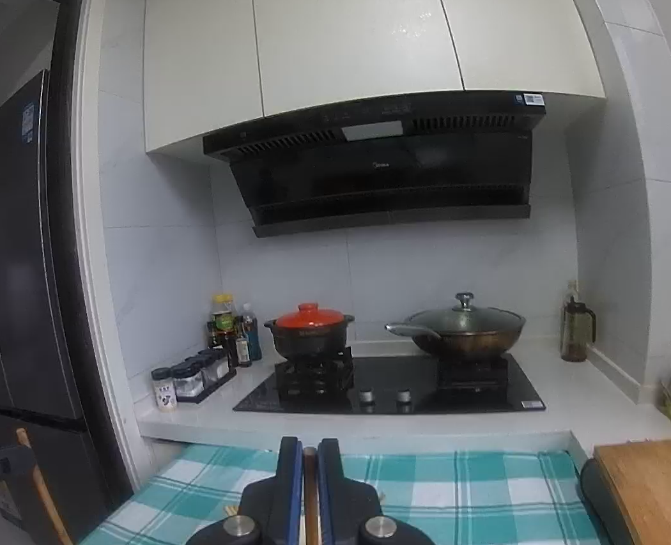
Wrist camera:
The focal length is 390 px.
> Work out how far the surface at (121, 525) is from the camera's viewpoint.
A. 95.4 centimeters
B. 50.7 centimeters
B
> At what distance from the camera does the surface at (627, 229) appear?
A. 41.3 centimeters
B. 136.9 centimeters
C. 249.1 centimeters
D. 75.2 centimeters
D
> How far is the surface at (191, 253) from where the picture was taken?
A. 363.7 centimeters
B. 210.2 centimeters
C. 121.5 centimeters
C
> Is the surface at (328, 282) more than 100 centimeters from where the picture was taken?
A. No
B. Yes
B
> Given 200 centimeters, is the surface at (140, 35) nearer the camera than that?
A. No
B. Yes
B
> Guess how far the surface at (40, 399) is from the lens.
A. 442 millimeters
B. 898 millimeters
B
